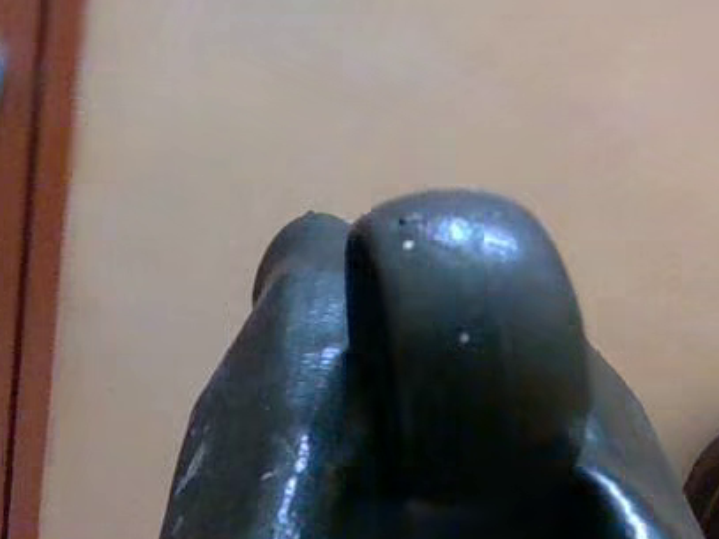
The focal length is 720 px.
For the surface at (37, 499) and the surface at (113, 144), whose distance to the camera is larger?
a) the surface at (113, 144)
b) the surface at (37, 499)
b)
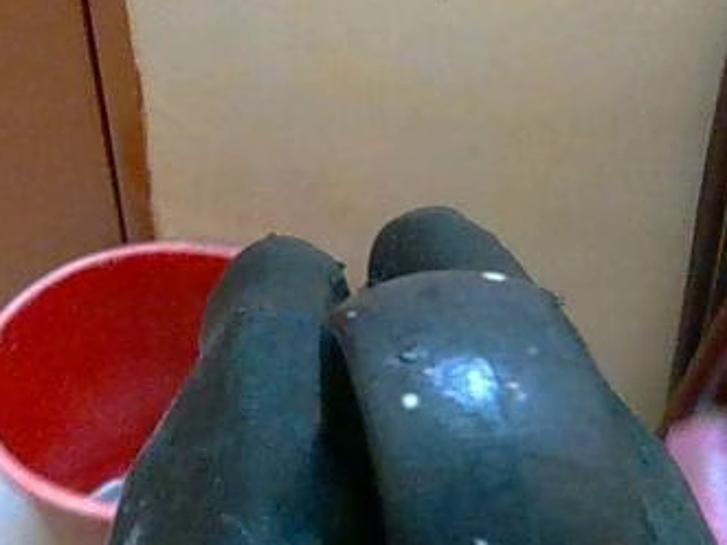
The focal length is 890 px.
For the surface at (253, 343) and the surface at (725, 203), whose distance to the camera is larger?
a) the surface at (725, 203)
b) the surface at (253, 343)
a)
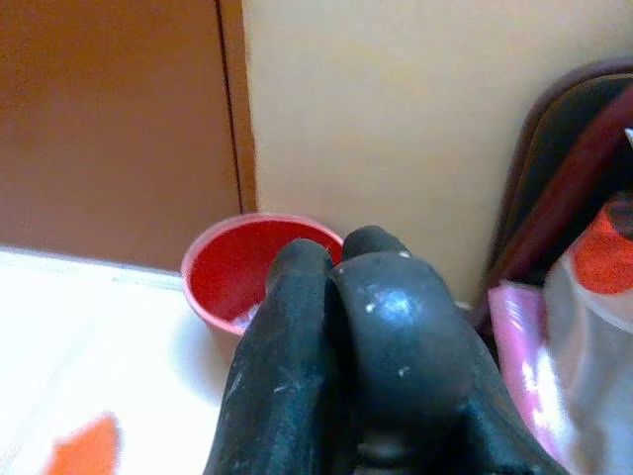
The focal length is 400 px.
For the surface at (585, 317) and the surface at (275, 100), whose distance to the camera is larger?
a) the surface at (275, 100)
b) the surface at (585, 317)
a)
